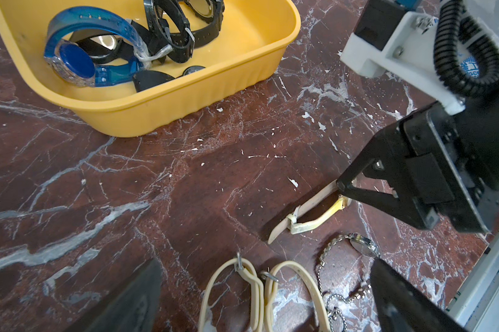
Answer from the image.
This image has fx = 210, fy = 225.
The gripper should point straight at the cream strap @ (271, 286). How far must it move in each in-plane direction (mm)? Roughly is fine. Positive means right and down.
+4, +77
What is the current distance between the fingertips and the translucent blue plastic watch @ (68, 59) (mm)? Roughly is fine.
235
Forward distance along the tool axis, fingertips to the cream strap @ (271, 286) (mm)? Roughly is fine.
42
